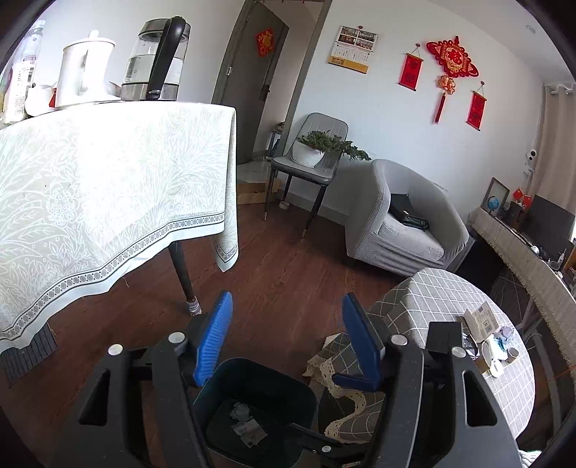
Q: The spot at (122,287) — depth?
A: About 74.0 cm
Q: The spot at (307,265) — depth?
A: About 124.4 cm
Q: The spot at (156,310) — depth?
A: About 71.9 cm
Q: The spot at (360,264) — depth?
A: About 139.8 cm
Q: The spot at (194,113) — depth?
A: About 31.6 cm
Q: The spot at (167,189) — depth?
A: About 35.4 cm
